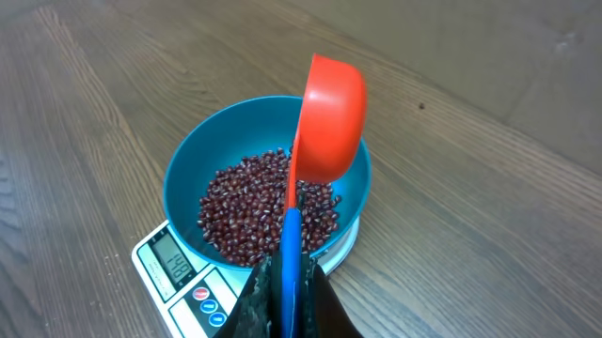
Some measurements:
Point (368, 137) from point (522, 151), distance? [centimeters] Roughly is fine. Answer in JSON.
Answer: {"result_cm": 18}
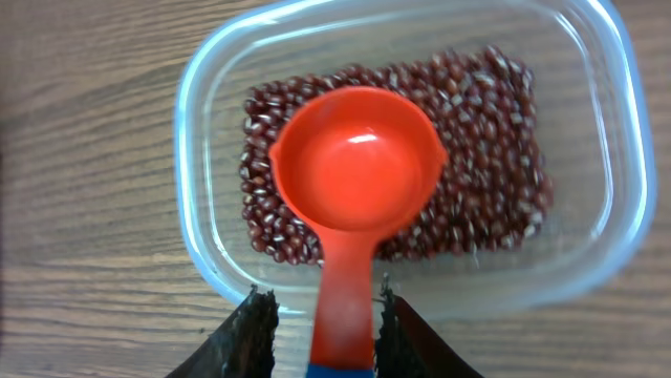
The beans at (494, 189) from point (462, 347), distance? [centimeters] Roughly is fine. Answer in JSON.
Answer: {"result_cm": 8}
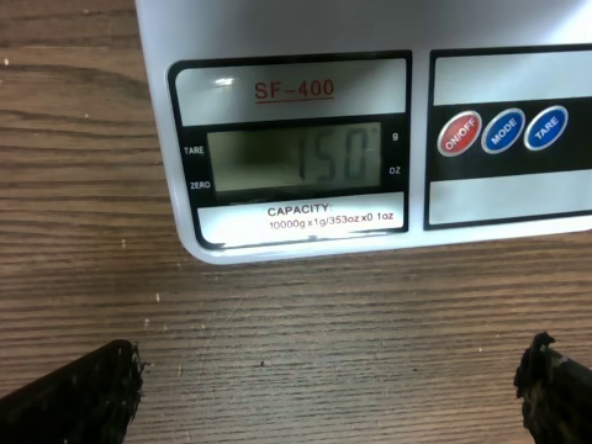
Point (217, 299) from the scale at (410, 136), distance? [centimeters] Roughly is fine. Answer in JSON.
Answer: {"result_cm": 9}
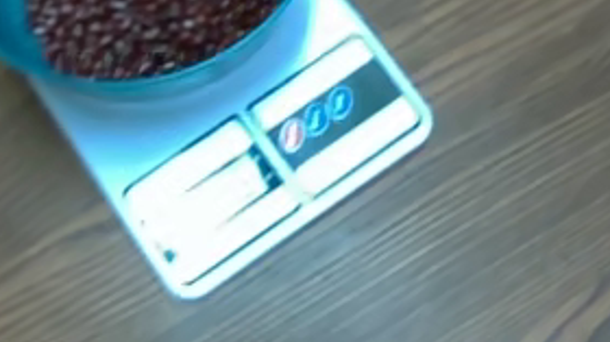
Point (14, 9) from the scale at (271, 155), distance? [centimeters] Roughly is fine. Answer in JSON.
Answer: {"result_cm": 14}
